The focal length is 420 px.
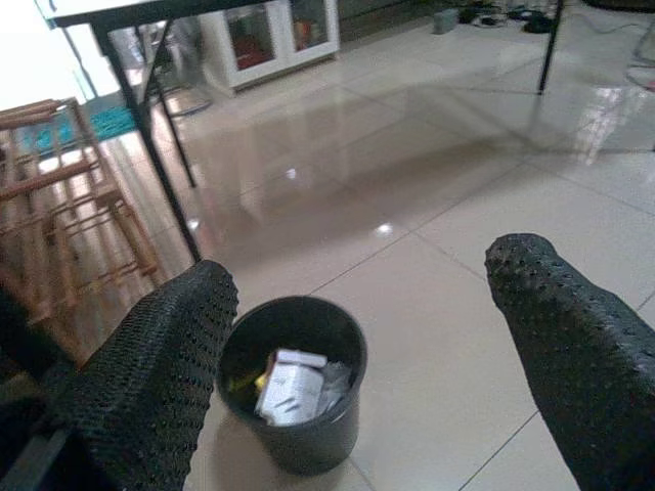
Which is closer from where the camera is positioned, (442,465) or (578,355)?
(578,355)

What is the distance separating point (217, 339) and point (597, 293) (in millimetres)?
72

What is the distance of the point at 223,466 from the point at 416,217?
31.96 inches

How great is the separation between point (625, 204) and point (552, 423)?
53.79 inches

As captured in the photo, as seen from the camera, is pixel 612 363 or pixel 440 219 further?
pixel 440 219

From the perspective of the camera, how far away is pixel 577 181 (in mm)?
1270

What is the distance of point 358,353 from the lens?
696 mm

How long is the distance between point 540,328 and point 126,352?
0.236ft

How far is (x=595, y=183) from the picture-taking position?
1254mm

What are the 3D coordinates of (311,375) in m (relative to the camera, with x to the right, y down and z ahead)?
(-0.036, 0.233, 0.739)

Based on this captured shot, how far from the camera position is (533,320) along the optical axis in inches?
3.13

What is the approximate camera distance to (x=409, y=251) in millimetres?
1130

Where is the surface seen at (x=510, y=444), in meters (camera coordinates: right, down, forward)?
(0.325, 0.365, 0.756)

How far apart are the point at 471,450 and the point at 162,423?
0.823 metres

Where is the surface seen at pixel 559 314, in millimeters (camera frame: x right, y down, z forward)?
(40, 12, 73)

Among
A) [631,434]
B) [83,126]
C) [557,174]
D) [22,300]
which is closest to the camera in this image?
[631,434]

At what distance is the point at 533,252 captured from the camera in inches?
3.39

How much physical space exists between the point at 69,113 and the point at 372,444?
1011 millimetres

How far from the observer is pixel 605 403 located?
0.204 feet

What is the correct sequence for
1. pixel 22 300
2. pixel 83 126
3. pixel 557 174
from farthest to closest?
pixel 557 174, pixel 83 126, pixel 22 300

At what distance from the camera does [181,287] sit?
77mm

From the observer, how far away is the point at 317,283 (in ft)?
3.541
